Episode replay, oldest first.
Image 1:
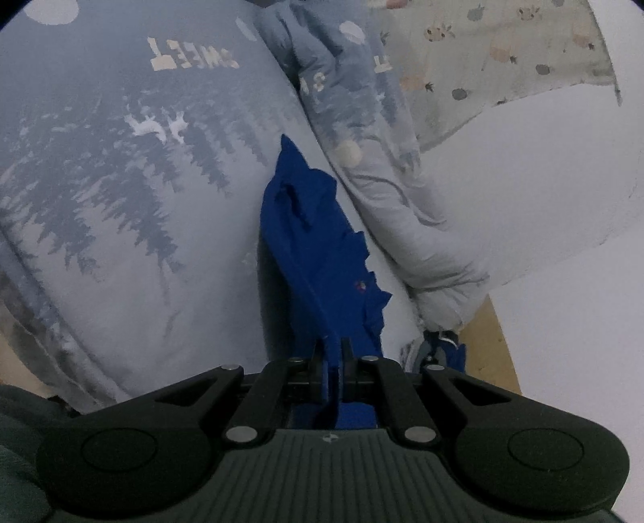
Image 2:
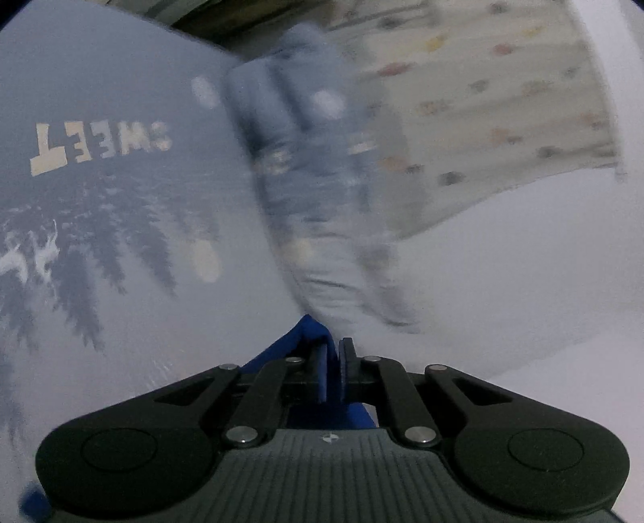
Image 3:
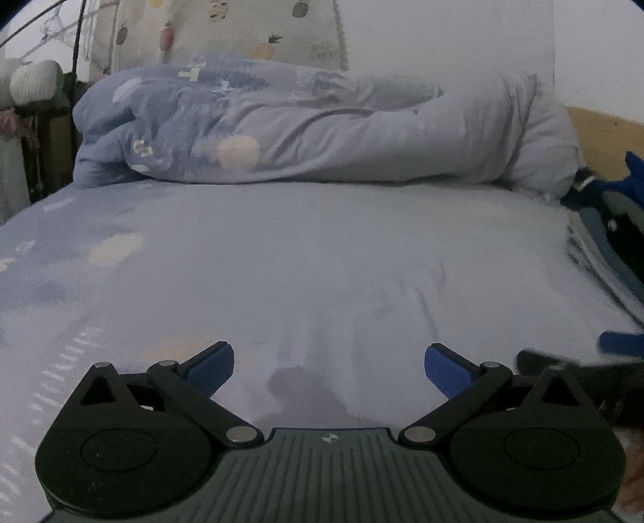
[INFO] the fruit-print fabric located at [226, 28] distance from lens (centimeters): 76.0
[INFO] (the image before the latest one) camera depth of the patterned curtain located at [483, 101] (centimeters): 98.2
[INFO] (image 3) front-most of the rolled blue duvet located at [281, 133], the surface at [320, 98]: rolled blue duvet located at [281, 133]
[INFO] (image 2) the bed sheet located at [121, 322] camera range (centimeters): 26.8
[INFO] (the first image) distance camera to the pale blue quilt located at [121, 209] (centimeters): 18.6
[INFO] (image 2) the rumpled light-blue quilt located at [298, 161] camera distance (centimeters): 64.0
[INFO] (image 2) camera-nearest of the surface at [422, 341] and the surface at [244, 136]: surface at [244, 136]
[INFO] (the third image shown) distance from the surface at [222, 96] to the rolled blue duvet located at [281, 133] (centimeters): 18.0
